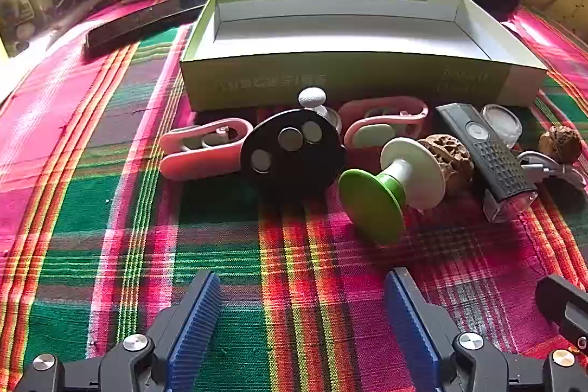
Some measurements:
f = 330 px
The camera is 0.12 metres above the tabletop.
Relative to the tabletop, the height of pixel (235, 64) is 0.03 metres.
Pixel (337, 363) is 0.00 metres above the tabletop.
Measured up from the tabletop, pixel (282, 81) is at 0.02 metres.
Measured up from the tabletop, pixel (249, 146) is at 0.02 metres.
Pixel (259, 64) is 0.03 metres above the tabletop.
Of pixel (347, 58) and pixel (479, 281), pixel (347, 58) is higher.
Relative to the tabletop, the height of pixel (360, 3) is 0.02 metres.
